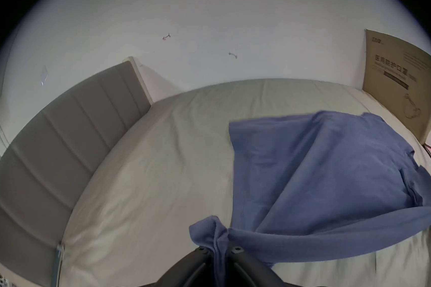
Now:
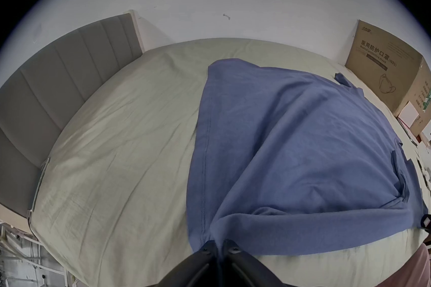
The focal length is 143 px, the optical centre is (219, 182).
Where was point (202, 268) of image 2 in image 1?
on the gripper
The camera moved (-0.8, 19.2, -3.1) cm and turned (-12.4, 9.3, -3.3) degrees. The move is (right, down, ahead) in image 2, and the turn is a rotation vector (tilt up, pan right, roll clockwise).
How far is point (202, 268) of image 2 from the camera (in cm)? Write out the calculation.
In image 1: it moves with the camera, so can't triangulate
Depth by eye ≈ 7.2 cm
